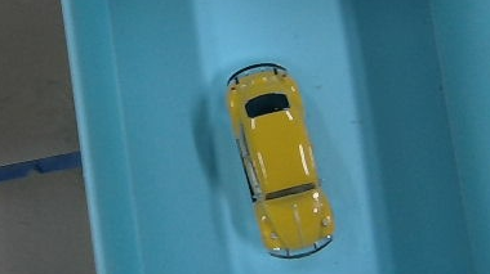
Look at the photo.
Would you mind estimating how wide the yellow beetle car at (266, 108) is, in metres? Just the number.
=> 0.043
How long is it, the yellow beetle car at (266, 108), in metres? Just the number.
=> 0.126
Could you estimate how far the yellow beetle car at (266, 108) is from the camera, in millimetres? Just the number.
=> 365
